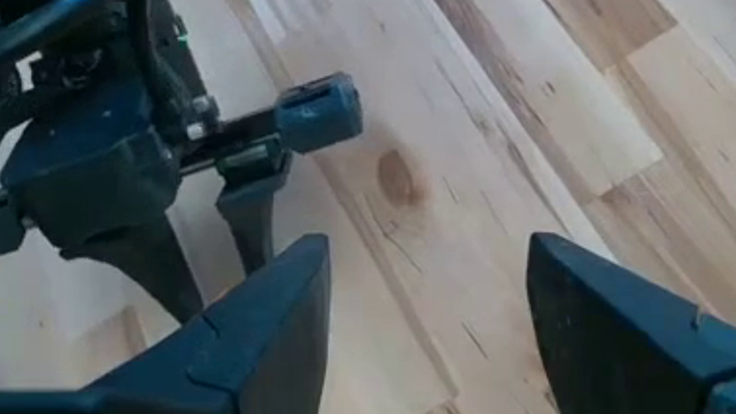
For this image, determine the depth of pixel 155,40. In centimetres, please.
25.5 cm

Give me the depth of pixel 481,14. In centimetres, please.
32.1 cm

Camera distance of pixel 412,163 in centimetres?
31.5 cm

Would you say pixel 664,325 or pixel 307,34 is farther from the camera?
Pixel 307,34

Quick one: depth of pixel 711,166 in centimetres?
27.3 cm

